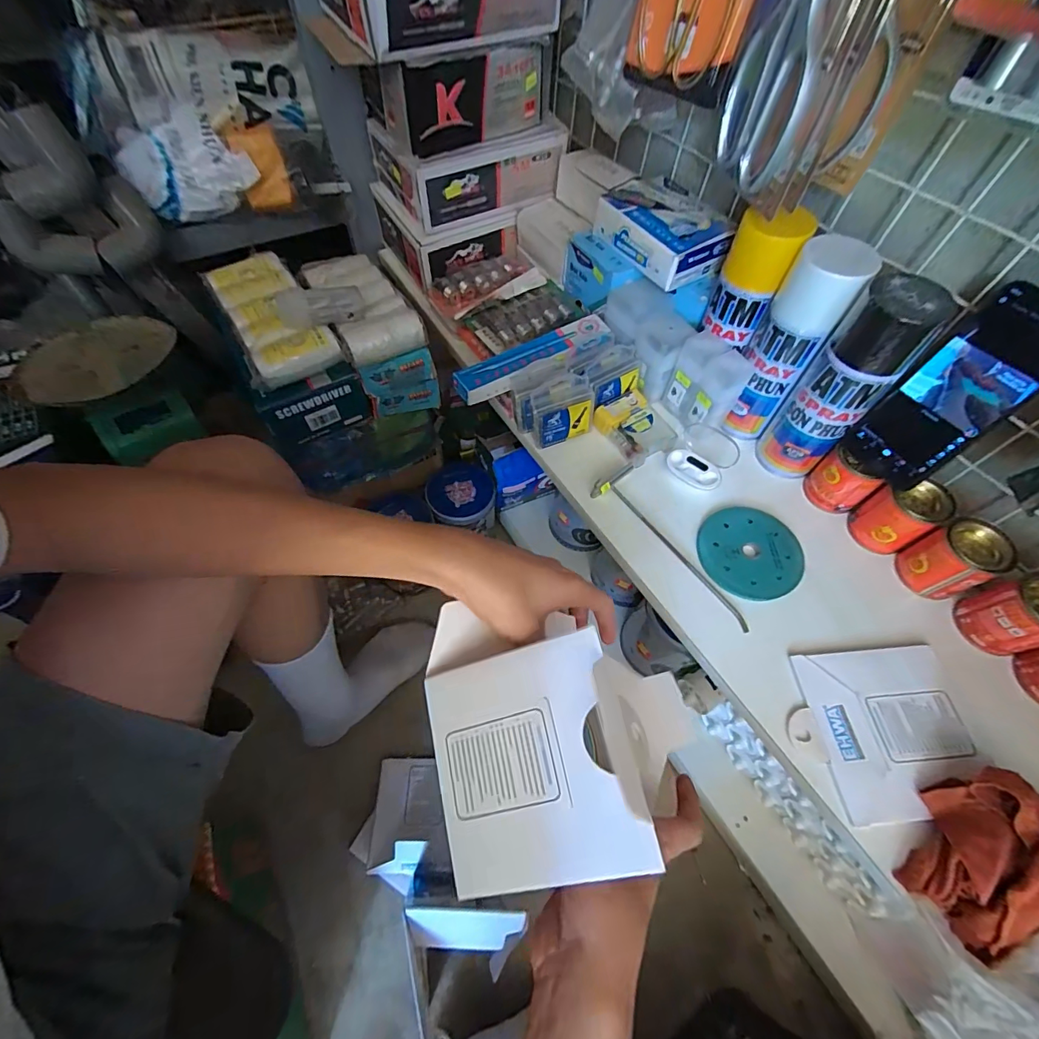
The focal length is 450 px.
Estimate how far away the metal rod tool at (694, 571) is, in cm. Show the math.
Edges: (592, 490), (749, 629)
Real span across the line of sight ≈ 21.5 cm
Span in the image = √((749 - 592)² + (629 - 490)²) = 210 px
Distance = focal length × real span / span in the image = 450 × 21.5 / 210 = 46.1 cm
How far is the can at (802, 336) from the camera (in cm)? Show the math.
Edges: (859, 241), (724, 429)
Real span across the line of sight ≈ 23.6 cm
Span in the image = √((859 - 724)² + (429 - 241)²) = 231 px
Distance = focal length × real span / span in the image = 450 × 23.6 / 231 = 46.0 cm
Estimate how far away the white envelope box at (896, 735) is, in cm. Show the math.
Edges: (859, 650), (923, 821)
Real span across the line of sight ≈ 15.4 cm
Span in the image = √((923 - 859)² + (821 - 650)²) = 183 px
Distance = focal length × real span / span in the image = 450 × 15.4 / 183 = 37.9 cm
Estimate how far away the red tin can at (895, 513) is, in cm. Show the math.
Edges: (855, 542), (944, 488)
Real span across the line of sight ≈ 10.3 cm
Span in the image = √((944 - 855)² + (542 - 488)²) = 104 px
Distance = focal length × real span / span in the image = 450 × 10.3 / 104 = 44.6 cm
